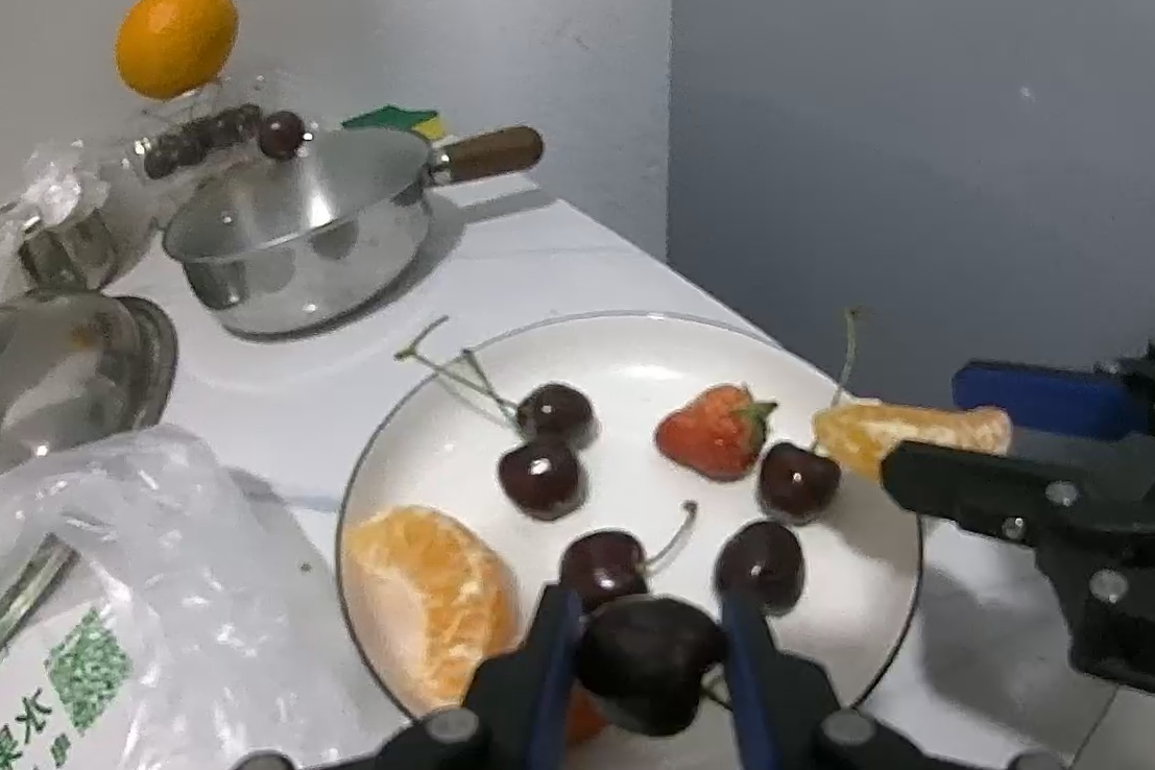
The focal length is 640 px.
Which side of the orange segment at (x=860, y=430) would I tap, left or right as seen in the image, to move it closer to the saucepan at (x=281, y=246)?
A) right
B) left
A) right
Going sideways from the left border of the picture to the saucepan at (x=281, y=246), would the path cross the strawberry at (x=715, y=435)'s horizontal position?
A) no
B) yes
A) no
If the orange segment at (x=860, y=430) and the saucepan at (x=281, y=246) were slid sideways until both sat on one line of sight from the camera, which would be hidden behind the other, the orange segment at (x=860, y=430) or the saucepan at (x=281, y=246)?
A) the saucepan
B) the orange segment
A) the saucepan
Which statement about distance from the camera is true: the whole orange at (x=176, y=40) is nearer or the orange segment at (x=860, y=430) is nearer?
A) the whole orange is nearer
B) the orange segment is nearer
B) the orange segment is nearer
